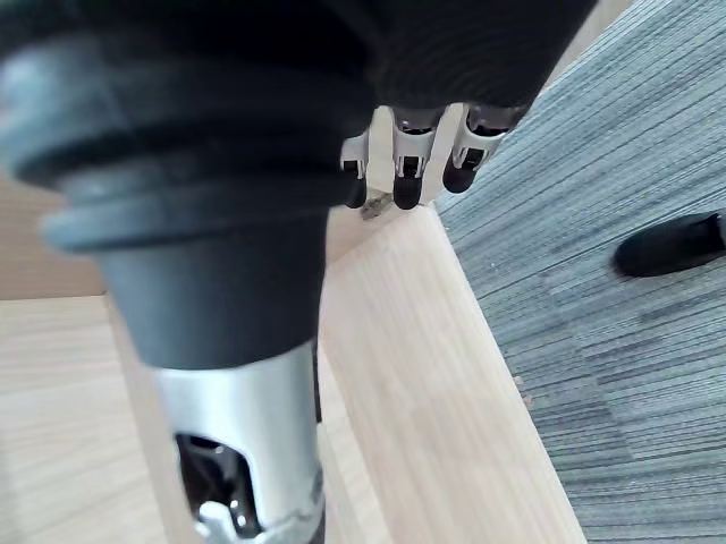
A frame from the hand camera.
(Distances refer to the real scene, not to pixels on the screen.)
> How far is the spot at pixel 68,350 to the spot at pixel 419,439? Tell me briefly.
Best guess: 56 centimetres.
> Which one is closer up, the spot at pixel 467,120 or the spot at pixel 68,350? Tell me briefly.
It's the spot at pixel 467,120.
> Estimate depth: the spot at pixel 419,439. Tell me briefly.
Roughly 62 centimetres from the viewpoint.
